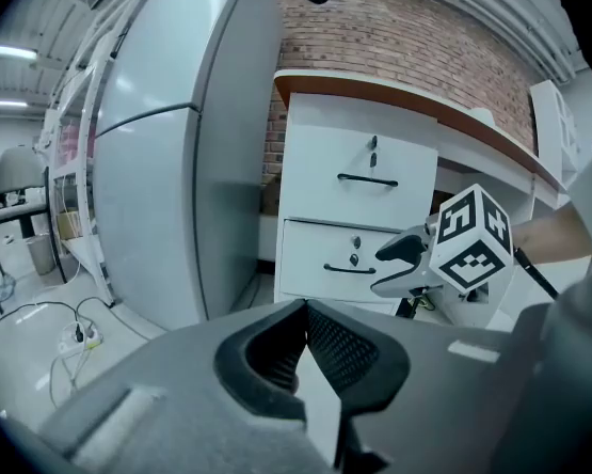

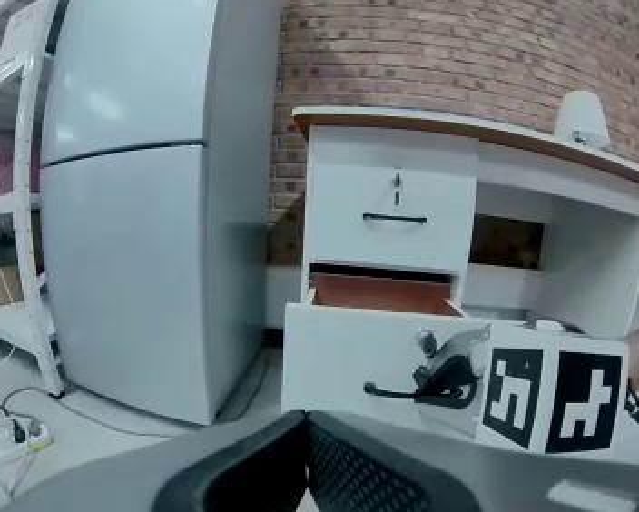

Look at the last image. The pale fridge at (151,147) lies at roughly 49.1 cm from the camera.
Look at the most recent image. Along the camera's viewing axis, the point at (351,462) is 7.3 cm out.
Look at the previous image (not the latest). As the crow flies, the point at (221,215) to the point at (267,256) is 50.8 cm.
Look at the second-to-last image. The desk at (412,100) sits 20.2 cm from the camera.
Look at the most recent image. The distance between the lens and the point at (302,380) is 29.8 cm.
